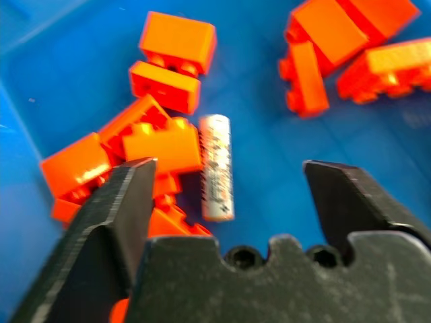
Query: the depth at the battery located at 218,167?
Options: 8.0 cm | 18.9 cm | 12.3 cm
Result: 12.3 cm
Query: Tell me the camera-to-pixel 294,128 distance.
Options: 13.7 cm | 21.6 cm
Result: 13.7 cm
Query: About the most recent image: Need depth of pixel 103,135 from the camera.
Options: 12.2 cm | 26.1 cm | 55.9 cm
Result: 12.2 cm
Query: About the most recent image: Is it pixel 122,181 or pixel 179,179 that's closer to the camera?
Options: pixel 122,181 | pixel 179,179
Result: pixel 122,181
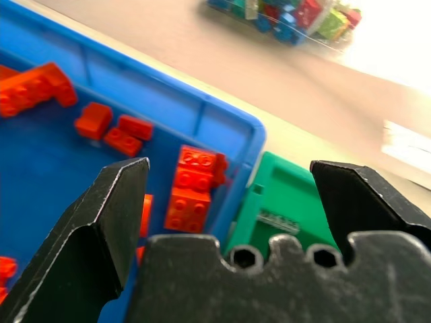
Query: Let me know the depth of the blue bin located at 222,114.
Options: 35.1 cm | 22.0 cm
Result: 22.0 cm
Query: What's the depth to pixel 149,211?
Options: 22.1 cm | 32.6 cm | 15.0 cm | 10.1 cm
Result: 22.1 cm
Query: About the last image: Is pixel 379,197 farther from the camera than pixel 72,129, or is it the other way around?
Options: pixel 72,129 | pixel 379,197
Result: pixel 72,129
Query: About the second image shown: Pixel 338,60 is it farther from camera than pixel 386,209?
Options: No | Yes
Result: Yes
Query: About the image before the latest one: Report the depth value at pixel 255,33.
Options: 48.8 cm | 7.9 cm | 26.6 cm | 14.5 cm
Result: 14.5 cm
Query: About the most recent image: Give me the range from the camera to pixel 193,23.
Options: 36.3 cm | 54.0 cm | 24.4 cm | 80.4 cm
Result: 36.3 cm
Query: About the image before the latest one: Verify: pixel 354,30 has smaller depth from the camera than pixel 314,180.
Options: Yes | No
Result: No
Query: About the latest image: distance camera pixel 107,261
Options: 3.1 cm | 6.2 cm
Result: 6.2 cm
